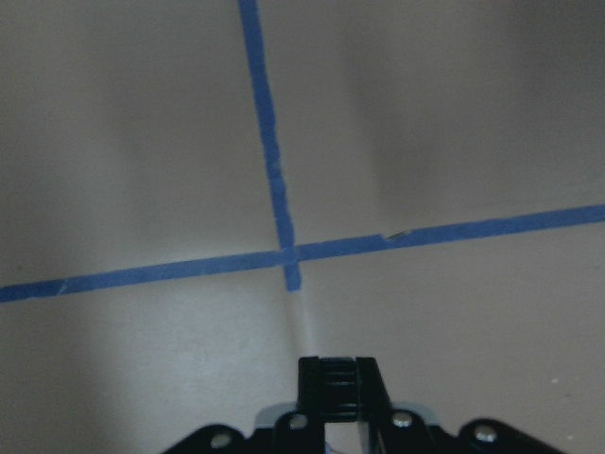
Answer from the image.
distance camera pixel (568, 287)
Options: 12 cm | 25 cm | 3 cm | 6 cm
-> 25 cm
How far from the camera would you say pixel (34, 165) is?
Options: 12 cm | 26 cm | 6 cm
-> 26 cm
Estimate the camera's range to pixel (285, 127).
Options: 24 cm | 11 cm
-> 24 cm
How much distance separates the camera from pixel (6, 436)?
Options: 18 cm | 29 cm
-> 29 cm
